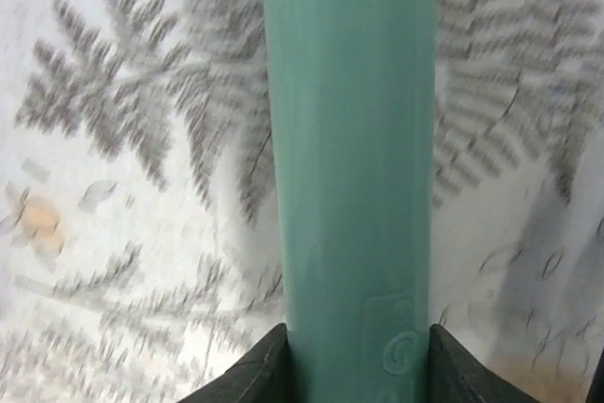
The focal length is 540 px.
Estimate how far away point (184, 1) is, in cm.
12.1
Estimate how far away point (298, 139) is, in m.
0.105
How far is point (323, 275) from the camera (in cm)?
11.1
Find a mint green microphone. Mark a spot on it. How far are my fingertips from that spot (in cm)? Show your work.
Where the fingertips would meet: at (361, 337), depth ≈ 14.9 cm
Mint green microphone: at (349, 13), depth ≈ 9.5 cm
Ahead = object depth - fingertip depth = 9.5 - 14.9 = -5.4 cm
Right of the fingertips ≈ -0.2 cm
Down from the fingertips ≈ -6.4 cm
Distance = sqrt(ahead^2 + right^2 + down^2) = sqrt((-5.4)^2 + (-0.2)^2 + (-6.4)^2) = 8.4 cm
